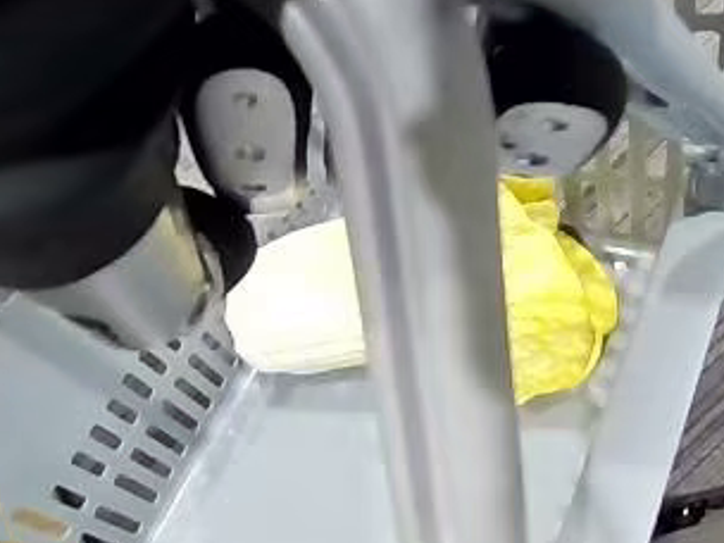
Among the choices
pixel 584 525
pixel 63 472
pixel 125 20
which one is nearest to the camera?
pixel 125 20

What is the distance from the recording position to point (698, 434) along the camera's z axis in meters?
0.57

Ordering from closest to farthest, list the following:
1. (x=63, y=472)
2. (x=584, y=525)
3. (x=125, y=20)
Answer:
1. (x=125, y=20)
2. (x=584, y=525)
3. (x=63, y=472)

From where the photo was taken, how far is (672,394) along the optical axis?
174mm

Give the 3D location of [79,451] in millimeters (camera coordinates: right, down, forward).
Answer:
(-127, 81, 315)

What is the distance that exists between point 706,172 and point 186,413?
261 mm

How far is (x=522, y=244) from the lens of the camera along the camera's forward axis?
0.31m

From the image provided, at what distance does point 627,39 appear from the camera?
0.306 feet

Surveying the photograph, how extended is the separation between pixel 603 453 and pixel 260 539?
21.0cm

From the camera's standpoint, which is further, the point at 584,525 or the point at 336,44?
the point at 584,525

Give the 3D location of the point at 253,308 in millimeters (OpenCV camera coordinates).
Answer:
(-53, 18, 351)

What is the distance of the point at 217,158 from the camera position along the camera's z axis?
0.09 meters

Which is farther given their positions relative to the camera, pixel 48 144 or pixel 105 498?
pixel 105 498

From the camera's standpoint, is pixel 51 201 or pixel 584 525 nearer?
pixel 51 201

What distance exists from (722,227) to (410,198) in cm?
14.5

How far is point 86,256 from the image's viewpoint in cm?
7.8

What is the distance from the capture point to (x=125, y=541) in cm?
34.4

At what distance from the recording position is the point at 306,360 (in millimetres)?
349

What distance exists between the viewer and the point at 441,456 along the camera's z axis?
0.252 ft

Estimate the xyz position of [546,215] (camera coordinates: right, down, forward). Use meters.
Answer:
(0.076, -0.024, 0.315)
